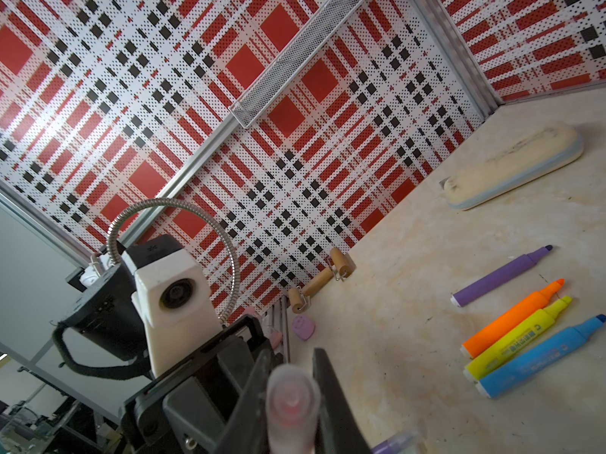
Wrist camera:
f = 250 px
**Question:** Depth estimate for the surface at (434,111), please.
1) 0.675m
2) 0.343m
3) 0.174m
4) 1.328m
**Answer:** 1)

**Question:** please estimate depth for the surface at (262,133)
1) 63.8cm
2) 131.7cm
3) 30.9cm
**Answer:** 1)

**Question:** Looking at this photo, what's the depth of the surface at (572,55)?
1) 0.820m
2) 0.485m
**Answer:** 2)

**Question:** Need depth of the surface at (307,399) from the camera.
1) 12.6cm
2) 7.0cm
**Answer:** 2)

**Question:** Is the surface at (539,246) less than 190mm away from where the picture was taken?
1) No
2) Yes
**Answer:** 1)

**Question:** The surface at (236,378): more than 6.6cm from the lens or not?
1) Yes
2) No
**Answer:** 1)

